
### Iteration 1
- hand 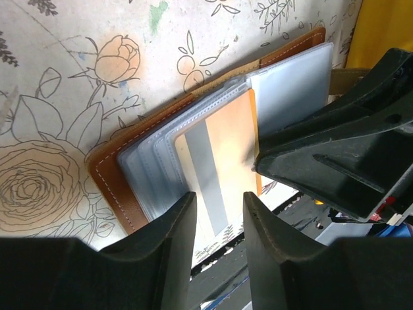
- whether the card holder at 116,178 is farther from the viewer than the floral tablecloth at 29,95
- Yep.
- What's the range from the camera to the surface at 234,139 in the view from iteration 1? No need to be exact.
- 15 centimeters.
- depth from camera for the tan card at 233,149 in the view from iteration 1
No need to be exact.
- 16 centimeters.

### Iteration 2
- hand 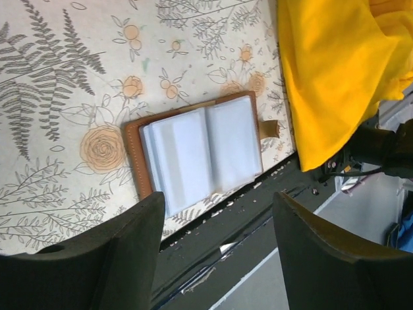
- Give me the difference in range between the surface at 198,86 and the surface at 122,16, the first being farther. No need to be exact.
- 6 centimeters.
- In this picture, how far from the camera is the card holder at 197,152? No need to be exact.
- 29 centimeters.
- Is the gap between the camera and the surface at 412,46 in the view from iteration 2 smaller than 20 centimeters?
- Nope.
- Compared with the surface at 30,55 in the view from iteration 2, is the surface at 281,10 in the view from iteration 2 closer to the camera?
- Nope.
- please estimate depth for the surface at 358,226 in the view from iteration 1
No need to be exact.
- 59 centimeters.
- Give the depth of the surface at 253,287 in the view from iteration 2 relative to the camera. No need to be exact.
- 41 centimeters.
